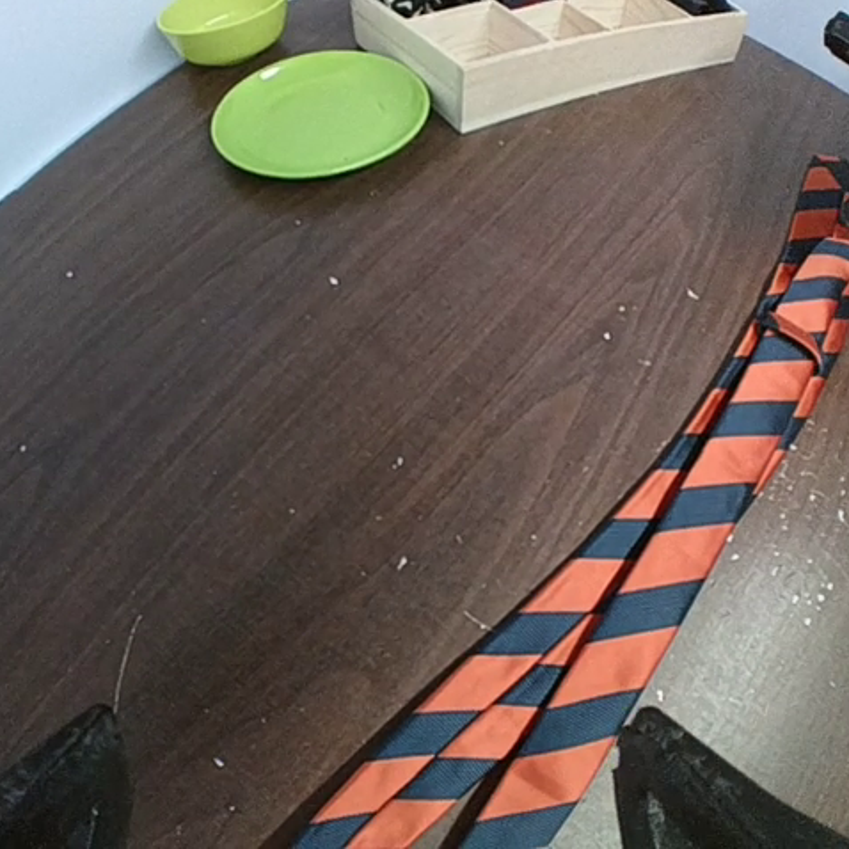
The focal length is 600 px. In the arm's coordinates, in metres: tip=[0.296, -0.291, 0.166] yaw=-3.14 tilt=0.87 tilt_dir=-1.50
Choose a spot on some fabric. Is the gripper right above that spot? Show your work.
Fabric: pixel (531, 707)
Going straight down, the gripper lands at: (403, 724)
Offset right in the image ~ 0.054 m
Offset up in the image ~ 0.005 m
Image right, in the arm's axes = (cos(yaw), sin(yaw)) = (cos(-3.14), sin(-3.14)) = (-1.000, -0.002)
Image up, in the arm's axes = (-sin(yaw), cos(yaw)) = (0.002, -1.000)
Move = offset right * image right + offset up * image up = 0.054 * (-1.000, -0.002) + 0.005 * (0.002, -1.000) = (-0.054, -0.005) m
Goal = tip + move = (0.296, -0.291) + (-0.054, -0.005) = (0.242, -0.296) m
Distance to move = sqrt((-0.054)**2 + (-0.005)**2) = 0.054 m
Lined up (within 0.02 m)? 0.054 >= 0.02, so no
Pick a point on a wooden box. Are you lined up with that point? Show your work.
Wooden box: pixel (491, 63)
Going straight down, the gripper lands at: (403, 724)
Offset right in the image ~ 0.066 m
Offset up in the image ~ 0.362 m
Image right, in the arm's axes = (cos(yaw), sin(yaw)) = (cos(-3.14), sin(-3.14)) = (-1.000, -0.002)
Image up, in the arm's axes = (-sin(yaw), cos(yaw)) = (0.002, -1.000)
Move = offset right * image right + offset up * image up = 0.066 * (-1.000, -0.002) + 0.362 * (0.002, -1.000) = (-0.065, -0.362) m
Goal = tip + move = (0.296, -0.291) + (-0.065, -0.362) = (0.231, -0.653) m
Distance to move = sqrt((-0.065)**2 + (-0.362)**2) = 0.368 m
Lined up (within 0.02 m)? 0.368 >= 0.02, so no
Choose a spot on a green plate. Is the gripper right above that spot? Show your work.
Green plate: pixel (318, 112)
Going straight down, the gripper lands at: (403, 724)
Offset right in the image ~ -0.051 m
Offset up in the image ~ 0.380 m
Image right, in the arm's axes = (cos(yaw), sin(yaw)) = (cos(-3.14), sin(-3.14)) = (-1.000, -0.002)
Image up, in the arm's axes = (-sin(yaw), cos(yaw)) = (0.002, -1.000)
Move = offset right * image right + offset up * image up = -0.051 * (-1.000, -0.002) + 0.380 * (0.002, -1.000) = (0.052, -0.380) m
Goal = tip + move = (0.296, -0.291) + (0.052, -0.380) = (0.348, -0.671) m
Distance to move = sqrt(0.052**2 + (-0.380)**2) = 0.384 m
Lined up (within 0.02 m)? 0.384 >= 0.02, so no
